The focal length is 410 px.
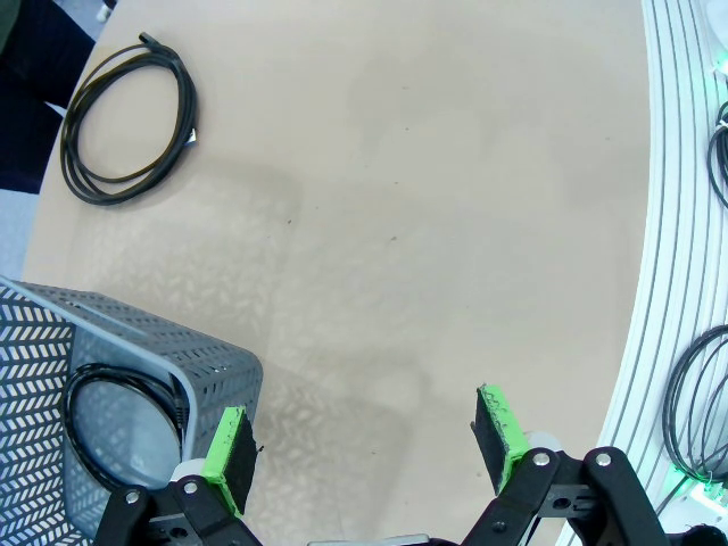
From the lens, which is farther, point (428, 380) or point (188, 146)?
point (188, 146)

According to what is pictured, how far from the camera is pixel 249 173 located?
0.32 metres

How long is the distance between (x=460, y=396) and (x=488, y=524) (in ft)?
0.78

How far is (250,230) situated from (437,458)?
0.23 m

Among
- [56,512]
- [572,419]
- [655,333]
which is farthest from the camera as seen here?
[655,333]

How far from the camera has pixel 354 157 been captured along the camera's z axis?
1.037ft

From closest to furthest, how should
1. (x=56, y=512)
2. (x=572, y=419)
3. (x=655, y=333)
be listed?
1. (x=572, y=419)
2. (x=56, y=512)
3. (x=655, y=333)

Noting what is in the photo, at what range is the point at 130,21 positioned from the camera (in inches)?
13.76

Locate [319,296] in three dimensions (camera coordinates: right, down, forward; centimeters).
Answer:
(-3.4, 1.4, 31.4)

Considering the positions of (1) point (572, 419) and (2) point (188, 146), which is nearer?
(1) point (572, 419)

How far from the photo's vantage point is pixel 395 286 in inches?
12.15

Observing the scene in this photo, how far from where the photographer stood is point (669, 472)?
0.40 m

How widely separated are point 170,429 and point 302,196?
9.12 inches

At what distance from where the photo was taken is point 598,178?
0.30 m

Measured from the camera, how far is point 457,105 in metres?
0.31

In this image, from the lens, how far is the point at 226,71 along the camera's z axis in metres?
0.33

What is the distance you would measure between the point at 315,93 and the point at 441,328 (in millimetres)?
217

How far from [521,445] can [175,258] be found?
0.31 metres

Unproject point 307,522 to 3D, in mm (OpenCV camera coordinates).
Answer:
(-48, 208, 306)

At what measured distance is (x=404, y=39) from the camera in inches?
12.48

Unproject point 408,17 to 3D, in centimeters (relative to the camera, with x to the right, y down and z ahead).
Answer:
(4.1, -23.4, 31.8)

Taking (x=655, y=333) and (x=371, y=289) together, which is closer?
(x=371, y=289)

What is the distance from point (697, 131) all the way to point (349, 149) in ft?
1.68
